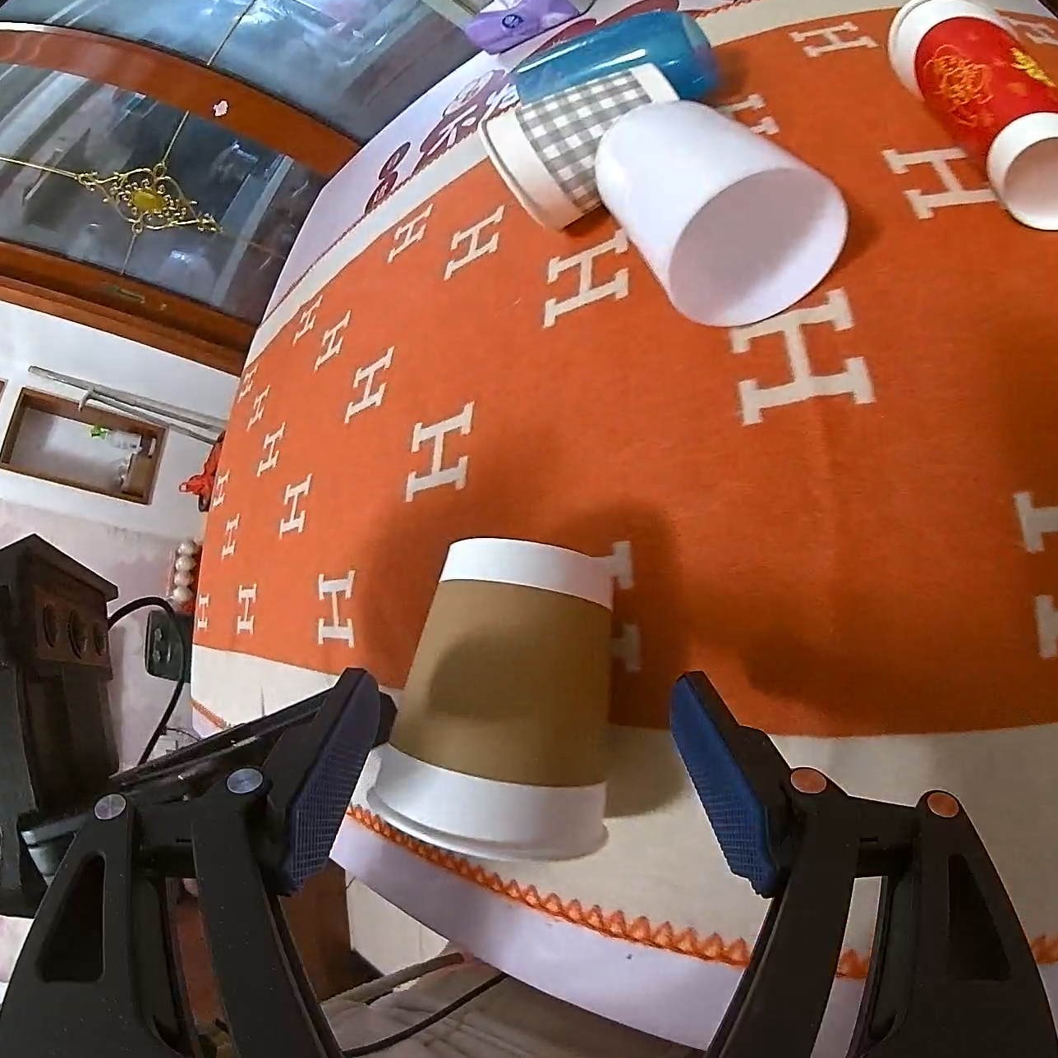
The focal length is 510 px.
- In this image, is the cup at (493, 759) narrower than 45 mm? (yes/no)
- No
- How far away does the cup at (493, 759) sit from the point where this was shot? Measure in mm. A rough figure will do.
- 124 mm
